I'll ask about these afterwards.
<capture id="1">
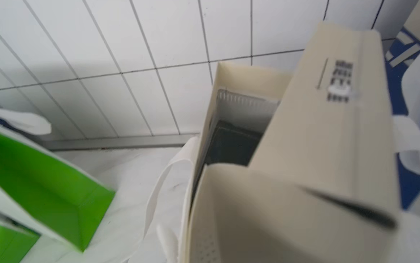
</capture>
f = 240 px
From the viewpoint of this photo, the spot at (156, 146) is 455 mm away.
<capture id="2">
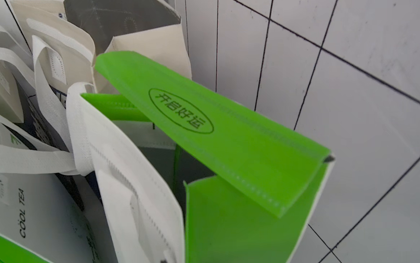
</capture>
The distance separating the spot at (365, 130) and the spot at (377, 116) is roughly 14 mm.
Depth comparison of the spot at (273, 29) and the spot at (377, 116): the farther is the spot at (273, 29).
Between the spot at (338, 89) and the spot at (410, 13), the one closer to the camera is the spot at (410, 13).
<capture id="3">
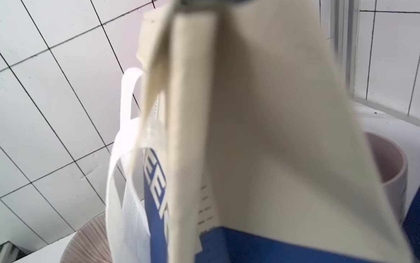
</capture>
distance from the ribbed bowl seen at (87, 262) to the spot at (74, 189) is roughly 161 mm
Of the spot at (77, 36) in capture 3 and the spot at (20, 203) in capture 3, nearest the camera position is the spot at (77, 36) in capture 3.
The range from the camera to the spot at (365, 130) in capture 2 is 194 mm.
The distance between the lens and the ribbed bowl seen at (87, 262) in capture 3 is 307 mm.
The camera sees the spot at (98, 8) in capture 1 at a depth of 286 mm.
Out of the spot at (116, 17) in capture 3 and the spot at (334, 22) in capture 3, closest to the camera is the spot at (116, 17) in capture 3.
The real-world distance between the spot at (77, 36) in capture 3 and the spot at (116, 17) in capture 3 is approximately 64 mm.
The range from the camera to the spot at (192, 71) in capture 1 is 349 mm.
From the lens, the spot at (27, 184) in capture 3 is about 389 mm away.
